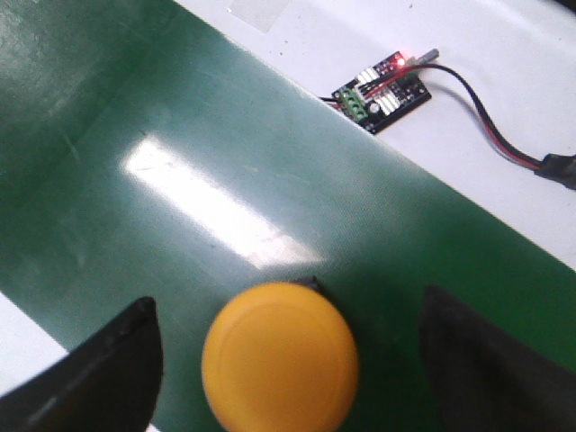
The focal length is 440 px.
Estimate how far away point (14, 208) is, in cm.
19.9
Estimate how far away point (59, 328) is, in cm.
18.6
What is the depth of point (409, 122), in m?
0.265
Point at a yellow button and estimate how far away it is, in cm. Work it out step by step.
Pixel: (281, 357)
Opposite edges: (202, 357), (356, 357)
Size in the image = 356 - 202 = 154 px
Actual size ≈ 4.1 cm
Distance from the camera = focal length * actual size / size in the image = 440 * 4.1 / 154 = 11.7 cm
